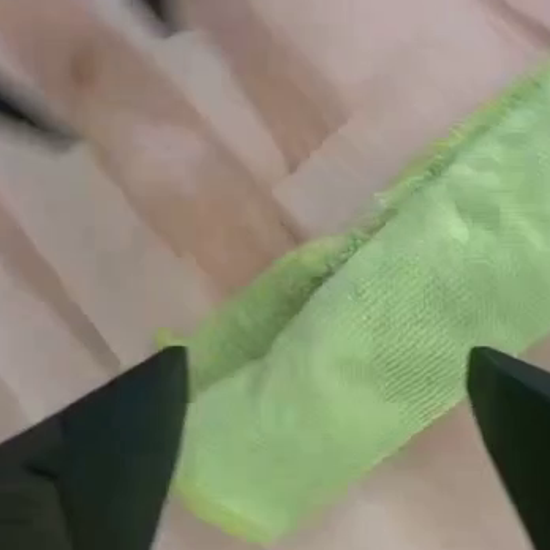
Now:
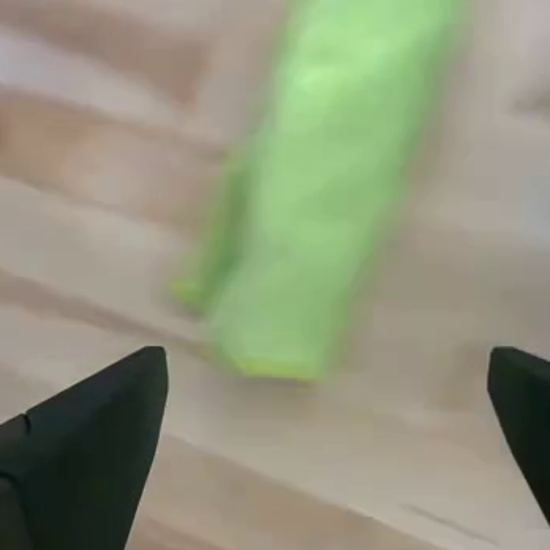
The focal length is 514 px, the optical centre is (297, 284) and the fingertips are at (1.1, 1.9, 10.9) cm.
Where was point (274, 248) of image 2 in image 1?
[298, 386]
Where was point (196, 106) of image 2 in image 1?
[299, 168]
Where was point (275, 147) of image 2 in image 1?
[359, 272]
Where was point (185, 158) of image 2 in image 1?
[261, 217]
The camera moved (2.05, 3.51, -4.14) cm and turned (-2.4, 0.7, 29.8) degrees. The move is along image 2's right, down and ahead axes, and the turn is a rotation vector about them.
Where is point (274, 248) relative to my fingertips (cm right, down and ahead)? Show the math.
Same point in image 1: (298, 386)
Lens distortion: small
Without the rotation = (298, 386) rotated by (2.4, -0.7, -29.8) degrees = (337, 352)
Shift in y = 352 − 248 = 104 px
Pixels from centre = 352 − 284 = 68 px
Depth = (focal length × move down − pixels from centre × move ahead) ÷ shift = (514 × 3.51 − 68 × (-4.14)) ÷ 104 = (1804.14 − (-281.52)) ÷ 104 = 2085.66 ÷ 104 = 20.1 cm
Right of the camera = (x − centre x) × depth ÷ focal length = (274 − 297) × 20.1 ÷ 514 = -0.9 cm
Down from the camera = (y − centre y) × depth ÷ focal length = (248 − 284) × 20.1 ÷ 514 = -1.4 cm
Offset = (right, down, depth) − fingertips = (-0.9, -1.4, 20.1) − (1.1, 1.9, 10.9) = (-2.0, -3.3, 9.2) cm
Between the fingers? no
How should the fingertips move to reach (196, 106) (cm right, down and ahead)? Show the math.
Same point in image 1: (299, 168)
Lens distortion: small
Without the rotation = (299, 168) rotated by (2.4, -0.7, -29.8) degrees = (229, 162)
Shift in y = 162 − 106 = 56 px
Pixels from centre = 162 − 284 = -122 px
Depth = (focal length × move down − pixels from centre × move ahead) ÷ shift = (514 × 3.51 − (-122) × (-4.14)) ÷ 56 = (1804.14 − 505.08) ÷ 56 = 1299.06 ÷ 56 = 23.2 cm
Right of the camera = (x − centre x) × depth ÷ focal length = (196 − 297) × 23.2 ÷ 514 = -4.6 cm
Down from the camera = (y − centre y) × depth ÷ focal length = (106 − 284) × 23.2 ÷ 514 = -8.0 cm
Offset = (right, down, depth) − fingertips = (-4.6, -8.0, 23.2) − (1.1, 1.9, 10.9) = (-5.7, -9.9, 12.3) cm
Between the fingers? no
